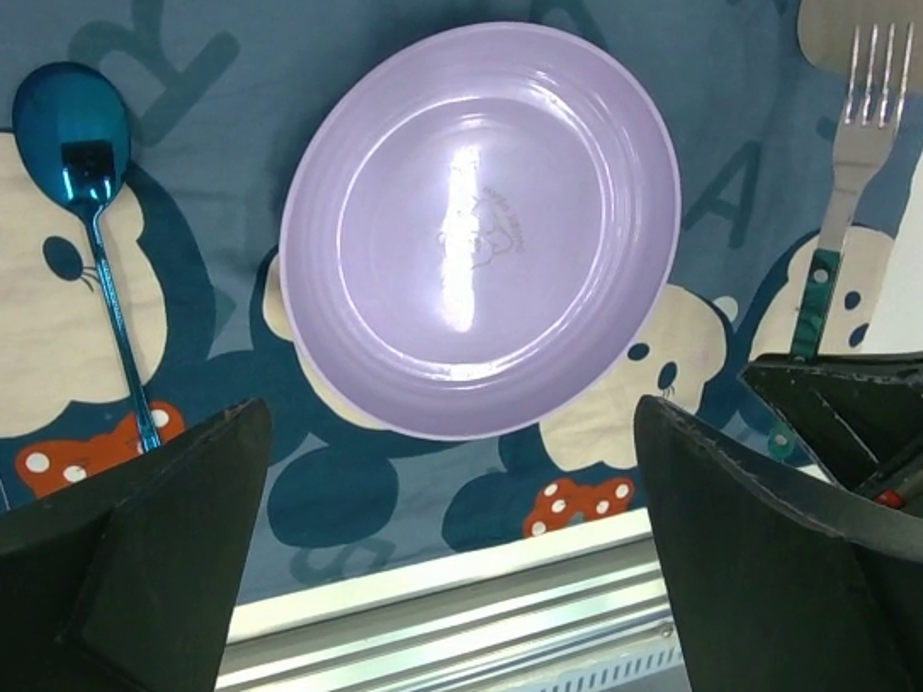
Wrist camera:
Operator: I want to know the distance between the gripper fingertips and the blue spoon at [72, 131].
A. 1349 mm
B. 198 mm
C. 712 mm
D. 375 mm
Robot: B. 198 mm
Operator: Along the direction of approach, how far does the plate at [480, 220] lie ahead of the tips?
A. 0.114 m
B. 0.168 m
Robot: B. 0.168 m
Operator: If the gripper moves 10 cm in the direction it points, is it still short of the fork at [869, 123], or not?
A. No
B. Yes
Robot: B. Yes
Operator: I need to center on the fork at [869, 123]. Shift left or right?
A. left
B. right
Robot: B. right
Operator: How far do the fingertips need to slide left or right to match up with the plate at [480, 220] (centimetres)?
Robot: 1.4 cm to the right
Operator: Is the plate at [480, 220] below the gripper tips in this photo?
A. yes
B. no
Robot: B. no
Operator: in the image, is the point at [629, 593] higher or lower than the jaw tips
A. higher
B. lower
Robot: B. lower
